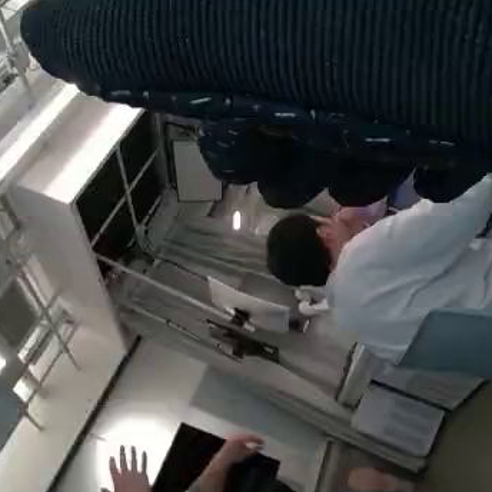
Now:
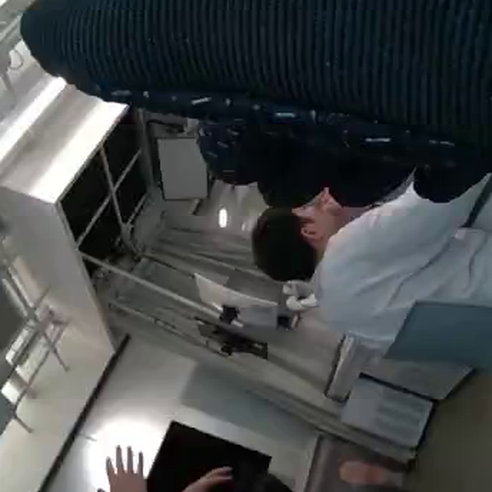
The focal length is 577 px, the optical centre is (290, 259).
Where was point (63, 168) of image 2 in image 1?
[79, 168]
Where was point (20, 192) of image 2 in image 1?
[37, 192]
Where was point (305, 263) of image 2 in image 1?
[320, 269]
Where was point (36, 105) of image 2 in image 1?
[54, 105]
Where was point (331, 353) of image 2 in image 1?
[342, 360]
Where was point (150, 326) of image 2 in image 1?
[162, 328]
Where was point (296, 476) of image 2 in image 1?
[305, 482]
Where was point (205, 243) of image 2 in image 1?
[218, 246]
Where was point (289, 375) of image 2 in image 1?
[300, 380]
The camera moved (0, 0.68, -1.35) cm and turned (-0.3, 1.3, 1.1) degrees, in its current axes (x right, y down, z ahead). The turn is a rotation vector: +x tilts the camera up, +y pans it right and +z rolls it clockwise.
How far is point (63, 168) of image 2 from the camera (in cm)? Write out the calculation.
Match in image 1: (79, 168)
Lens distortion: small
With the camera's turn undone = (79, 168) rotated by (0.3, -1.3, -1.1) degrees = (62, 168)
Disparity in x = 62 - 63 = -1 px, too small to triangulate
Estimated depth ≈ 318.2 cm
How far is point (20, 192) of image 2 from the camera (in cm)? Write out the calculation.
Match in image 1: (37, 192)
Lens distortion: small
With the camera's turn undone = (37, 192) rotated by (0.3, -1.3, -1.1) degrees = (20, 193)
Disparity in y = 193 - 192 = 1 px, too small to triangulate
Estimated depth ≈ 308.9 cm
